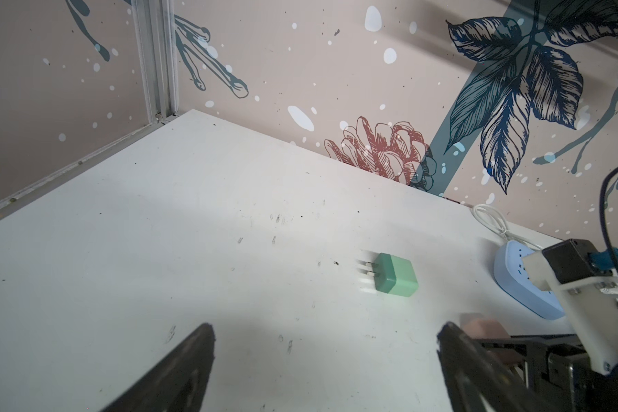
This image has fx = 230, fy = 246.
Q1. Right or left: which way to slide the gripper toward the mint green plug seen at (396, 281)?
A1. right

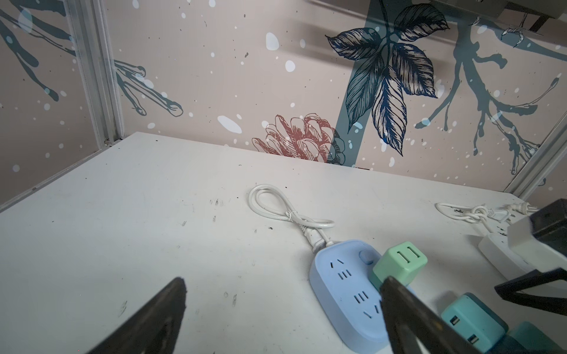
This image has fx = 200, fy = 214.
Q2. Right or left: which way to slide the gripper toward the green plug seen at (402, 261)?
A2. right

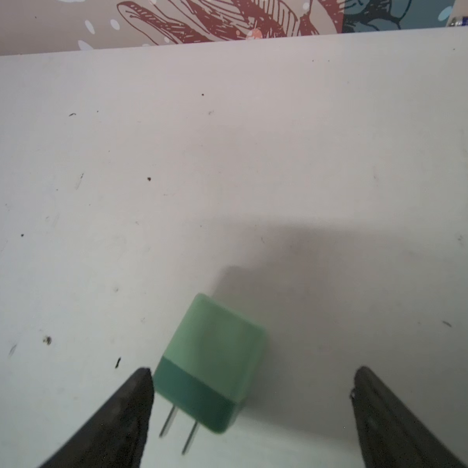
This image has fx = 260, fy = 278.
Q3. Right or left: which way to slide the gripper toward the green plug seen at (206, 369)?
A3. left

